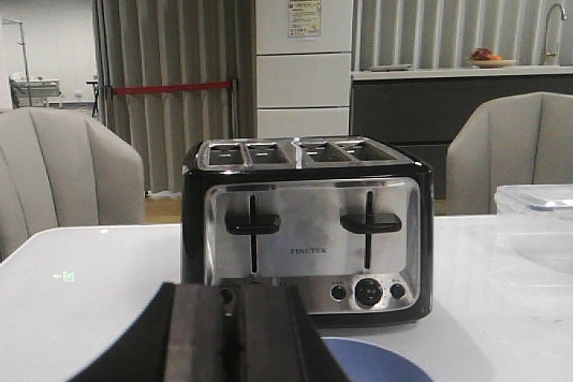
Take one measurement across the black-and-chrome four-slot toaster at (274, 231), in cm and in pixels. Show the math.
Actual span ≈ 24.8 cm
Endpoints: (182, 231), (431, 231)
Apparent span = 431 - 182 = 249 px
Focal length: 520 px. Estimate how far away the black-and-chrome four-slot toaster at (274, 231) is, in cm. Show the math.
Depth = focal length * actual span / apparent span = 520 * 24.8 / 249 = 51.8 cm
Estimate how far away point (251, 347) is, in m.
0.091
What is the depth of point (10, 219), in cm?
140.5
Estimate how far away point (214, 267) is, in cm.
52.8
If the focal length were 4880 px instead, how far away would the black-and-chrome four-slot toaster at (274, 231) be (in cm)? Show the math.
Depth = focal length * actual span / apparent span = 4880 * 24.8 / 249 = 486.0 cm
